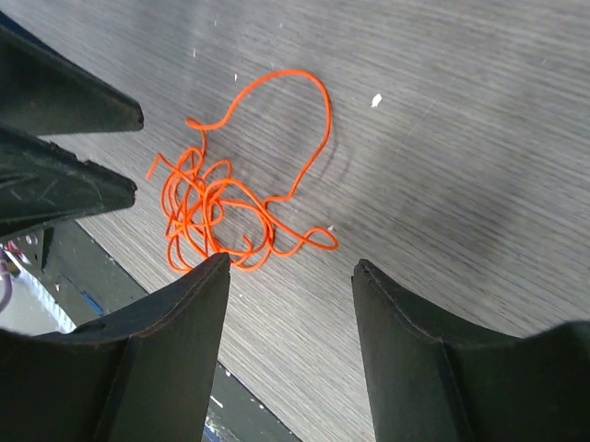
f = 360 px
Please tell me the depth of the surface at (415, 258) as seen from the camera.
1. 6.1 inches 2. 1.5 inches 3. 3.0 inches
1.
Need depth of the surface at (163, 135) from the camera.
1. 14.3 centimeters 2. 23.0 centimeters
2.
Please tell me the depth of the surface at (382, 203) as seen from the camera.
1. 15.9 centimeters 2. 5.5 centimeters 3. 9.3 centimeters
1.
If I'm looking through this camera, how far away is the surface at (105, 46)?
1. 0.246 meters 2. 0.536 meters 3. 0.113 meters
1.
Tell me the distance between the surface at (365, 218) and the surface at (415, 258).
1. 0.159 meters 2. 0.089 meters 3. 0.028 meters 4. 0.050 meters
3.
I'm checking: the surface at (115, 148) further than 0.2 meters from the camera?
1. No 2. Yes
2.
